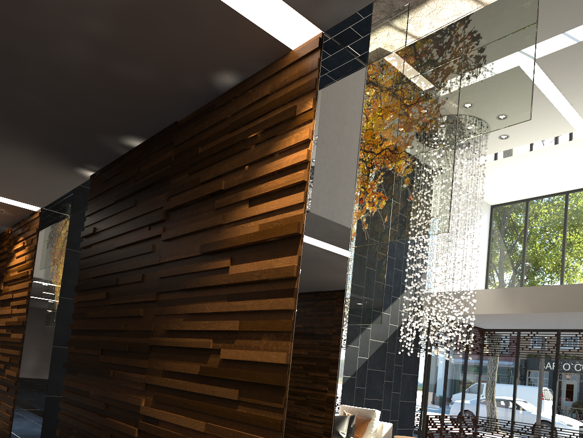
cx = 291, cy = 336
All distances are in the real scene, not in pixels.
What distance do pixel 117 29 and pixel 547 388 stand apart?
11036 mm

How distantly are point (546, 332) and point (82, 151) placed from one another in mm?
10396

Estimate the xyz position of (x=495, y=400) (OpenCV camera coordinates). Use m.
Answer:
(4.85, 1.51, 11.70)

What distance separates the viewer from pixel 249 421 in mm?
2217

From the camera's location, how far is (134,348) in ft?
10.5

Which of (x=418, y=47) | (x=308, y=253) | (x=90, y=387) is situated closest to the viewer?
(x=308, y=253)

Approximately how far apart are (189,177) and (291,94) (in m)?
0.91

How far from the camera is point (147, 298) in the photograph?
3.13m

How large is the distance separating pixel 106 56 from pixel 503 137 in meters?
8.44

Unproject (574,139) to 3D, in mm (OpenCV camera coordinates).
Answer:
(5096, -3551, 8832)

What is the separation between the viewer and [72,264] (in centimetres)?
564

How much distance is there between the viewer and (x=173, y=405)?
273cm

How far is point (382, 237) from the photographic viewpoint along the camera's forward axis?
11.1 feet

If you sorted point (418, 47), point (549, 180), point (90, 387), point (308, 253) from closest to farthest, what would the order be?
point (308, 253), point (418, 47), point (90, 387), point (549, 180)

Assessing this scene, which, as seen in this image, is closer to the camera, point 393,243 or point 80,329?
point 80,329

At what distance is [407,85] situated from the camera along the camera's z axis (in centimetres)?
338

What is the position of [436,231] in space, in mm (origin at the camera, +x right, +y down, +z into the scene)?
(907, -655, 3060)

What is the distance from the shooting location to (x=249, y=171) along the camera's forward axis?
2445mm

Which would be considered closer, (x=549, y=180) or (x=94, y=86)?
(x=94, y=86)

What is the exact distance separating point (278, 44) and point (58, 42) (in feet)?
3.67

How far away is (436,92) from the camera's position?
3192 millimetres

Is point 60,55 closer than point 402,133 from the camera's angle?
Yes

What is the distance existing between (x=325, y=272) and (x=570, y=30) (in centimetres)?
637
